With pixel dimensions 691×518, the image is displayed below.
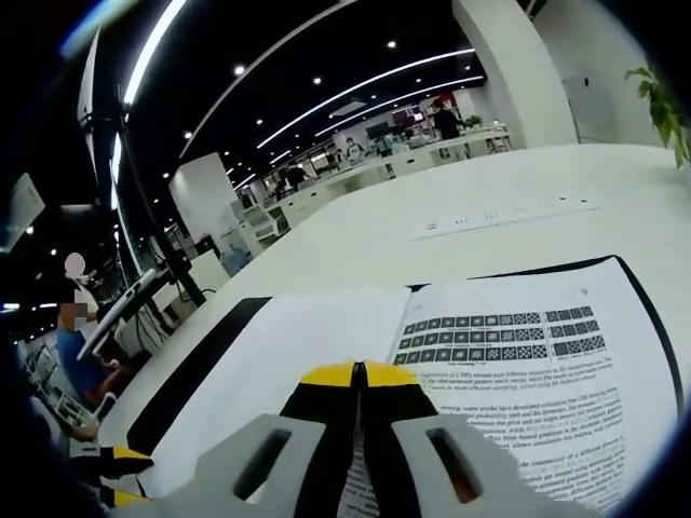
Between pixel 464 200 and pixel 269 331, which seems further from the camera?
pixel 464 200

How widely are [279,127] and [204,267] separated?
4488 mm

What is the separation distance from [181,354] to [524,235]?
48.2cm

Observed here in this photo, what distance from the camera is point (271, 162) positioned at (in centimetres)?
529.6

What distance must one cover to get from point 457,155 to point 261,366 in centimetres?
465.2

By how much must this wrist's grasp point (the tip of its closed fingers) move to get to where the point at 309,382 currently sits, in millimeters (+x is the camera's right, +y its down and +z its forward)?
(-22, -16, -45)

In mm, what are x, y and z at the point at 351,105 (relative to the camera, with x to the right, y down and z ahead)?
(-86, -4250, 4989)

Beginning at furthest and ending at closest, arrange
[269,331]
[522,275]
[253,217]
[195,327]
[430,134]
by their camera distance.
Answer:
[430,134] → [253,217] → [195,327] → [269,331] → [522,275]

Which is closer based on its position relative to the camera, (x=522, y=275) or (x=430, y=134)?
(x=522, y=275)

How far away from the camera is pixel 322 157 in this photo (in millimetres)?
5426

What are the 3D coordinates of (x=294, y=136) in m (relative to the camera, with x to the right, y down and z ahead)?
(-1.577, -3.358, 5.135)

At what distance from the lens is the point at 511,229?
0.207 metres

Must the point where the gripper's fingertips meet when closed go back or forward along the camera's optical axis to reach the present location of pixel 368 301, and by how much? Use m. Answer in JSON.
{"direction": "forward", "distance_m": 0.068}

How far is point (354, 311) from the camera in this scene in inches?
7.47

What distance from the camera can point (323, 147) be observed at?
17.539 ft

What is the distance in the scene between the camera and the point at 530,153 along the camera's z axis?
0.483 m

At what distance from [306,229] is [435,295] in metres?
0.529

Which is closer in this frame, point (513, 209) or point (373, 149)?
point (513, 209)

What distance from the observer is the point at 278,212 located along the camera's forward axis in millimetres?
3103

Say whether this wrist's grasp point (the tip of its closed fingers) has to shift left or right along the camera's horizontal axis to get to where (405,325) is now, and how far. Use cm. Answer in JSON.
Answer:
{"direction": "right", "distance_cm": 3.0}

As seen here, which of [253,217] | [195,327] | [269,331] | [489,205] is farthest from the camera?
[253,217]

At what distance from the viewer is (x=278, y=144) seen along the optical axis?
511.2 cm

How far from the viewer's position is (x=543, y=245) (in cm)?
15.9

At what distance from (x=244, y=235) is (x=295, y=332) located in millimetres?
3536

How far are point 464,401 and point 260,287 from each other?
1.160 ft

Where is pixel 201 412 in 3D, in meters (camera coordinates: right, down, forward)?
(-0.139, 0.134, 0.139)

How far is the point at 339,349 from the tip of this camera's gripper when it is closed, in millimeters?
34
